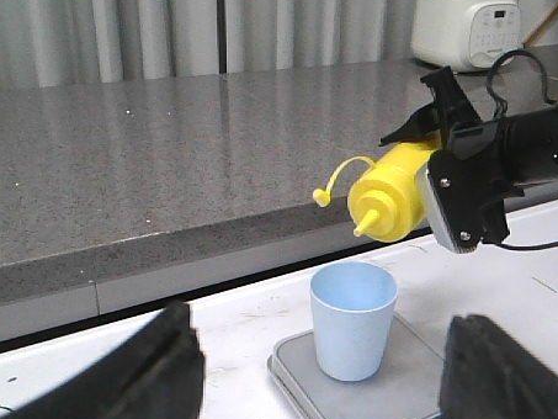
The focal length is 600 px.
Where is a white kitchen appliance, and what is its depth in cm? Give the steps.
Position in the image: (466, 22)
Edges: (416, 5), (518, 8)
Size in the image = sqrt((518 - 416)^2 + (8 - 5)^2) = 102 px
Physical size ≈ 22.0 cm
Distance from the camera = focal length * physical size / size in the image = 600 * 22.0 / 102 = 129.4 cm
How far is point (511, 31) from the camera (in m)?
1.32
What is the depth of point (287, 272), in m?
0.76
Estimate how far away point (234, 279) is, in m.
0.72
